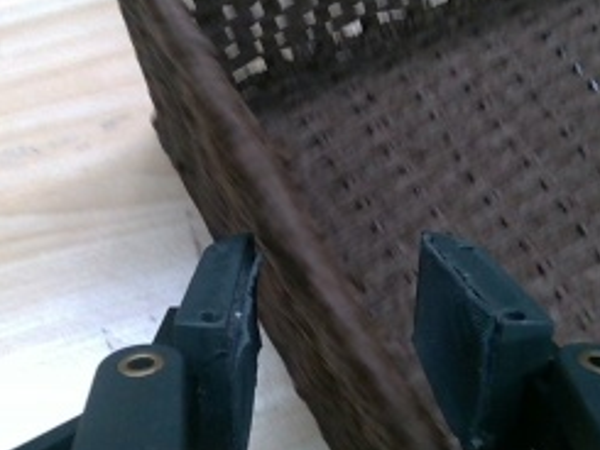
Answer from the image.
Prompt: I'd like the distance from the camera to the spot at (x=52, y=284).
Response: 20.8 centimeters

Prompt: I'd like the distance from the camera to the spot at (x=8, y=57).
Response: 25.1 centimeters

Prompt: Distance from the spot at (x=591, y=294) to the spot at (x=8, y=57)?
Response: 27.4 centimeters

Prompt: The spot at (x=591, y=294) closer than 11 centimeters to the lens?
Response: no

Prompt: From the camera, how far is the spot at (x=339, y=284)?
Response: 8.0 centimeters

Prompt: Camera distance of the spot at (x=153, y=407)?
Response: 6.0 centimeters

